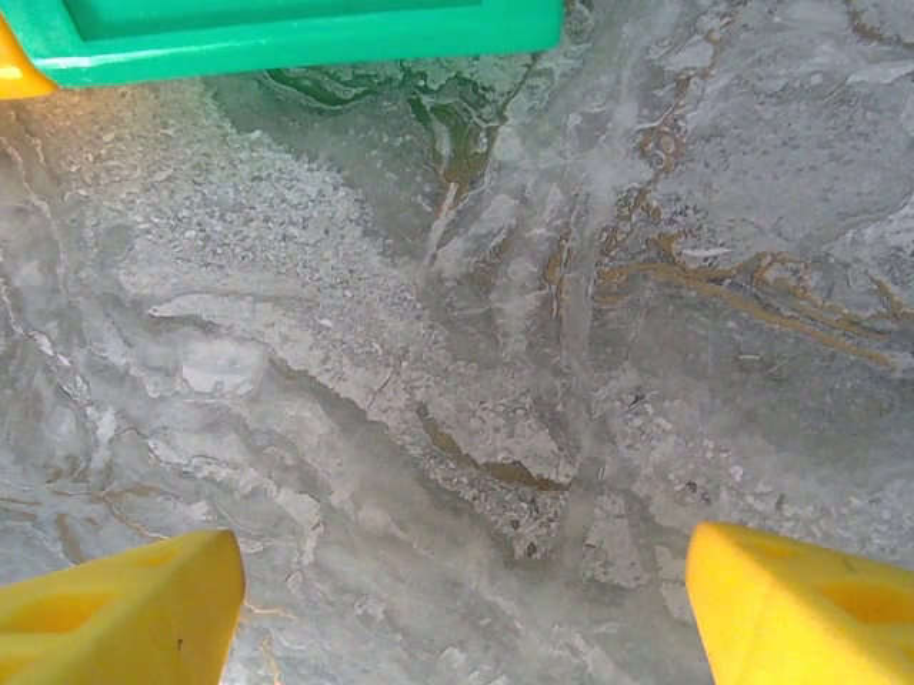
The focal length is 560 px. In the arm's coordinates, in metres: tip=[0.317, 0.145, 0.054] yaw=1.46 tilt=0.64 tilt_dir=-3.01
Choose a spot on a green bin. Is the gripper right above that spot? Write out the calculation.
Green bin: at (286, 29)
Where the gripper would land: (493, 522)
Error right in the picture ≈ -0.037 m
Error up in the picture ≈ 0.107 m
Picture right, in the arm's axes = (cos(yaw), sin(yaw)) = (cos(1.46), sin(1.46)) = (0.111, 0.994)
Picture up, in the arm's axes = (-sin(yaw), cos(yaw)) = (-0.994, 0.111)
Move = error right × picture right + error up × picture up = -0.037 × (0.111, 0.994) + 0.107 × (-0.994, 0.111) = (-0.110, -0.025) m
Goal = tip + move = (0.317, 0.145) + (-0.110, -0.025) = (0.207, 0.120) m
Length of the move = √((-0.110)² + (-0.025)²) = 0.113 m
Lined up (within 0.02 m)? 0.113 ≥ 0.02, so no
